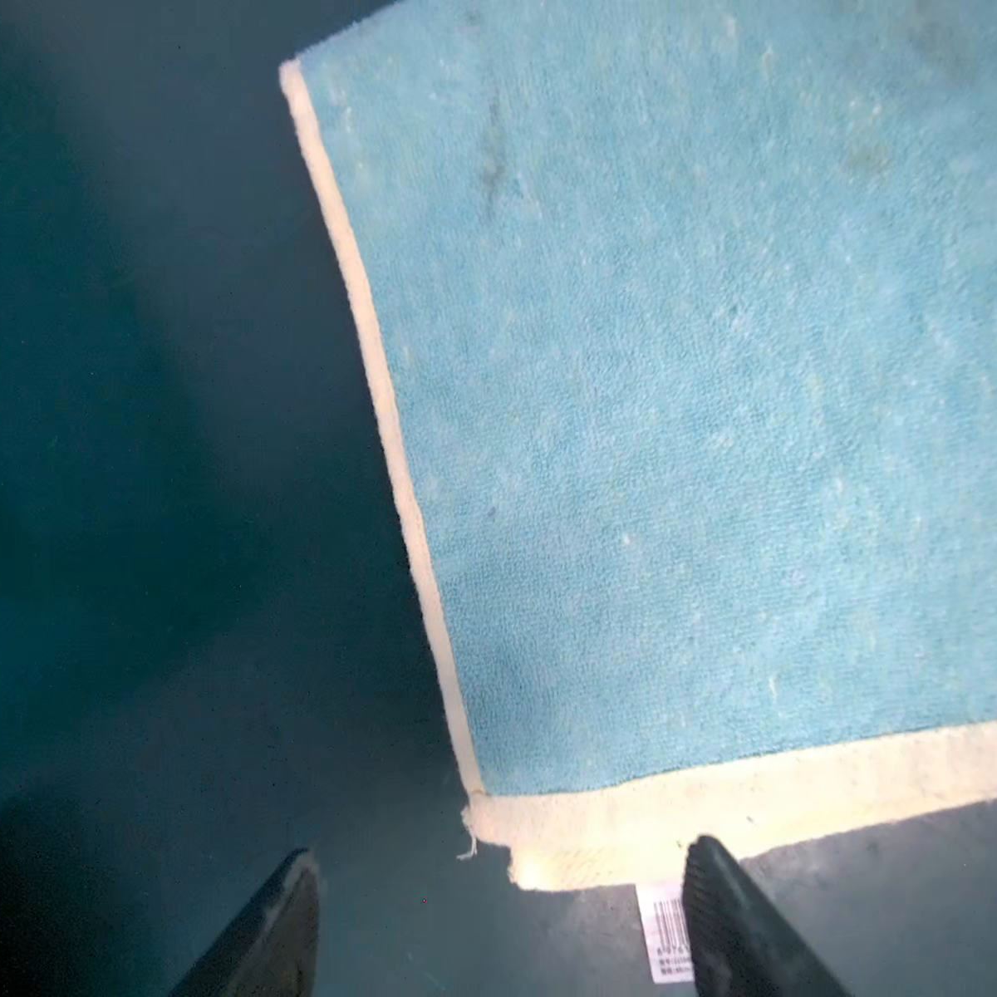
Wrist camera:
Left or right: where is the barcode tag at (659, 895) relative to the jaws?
From what I can see, right.
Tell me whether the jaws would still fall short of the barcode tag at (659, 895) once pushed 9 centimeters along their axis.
no
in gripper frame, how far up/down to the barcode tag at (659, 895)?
It's 6.9 centimeters down in the gripper's frame.
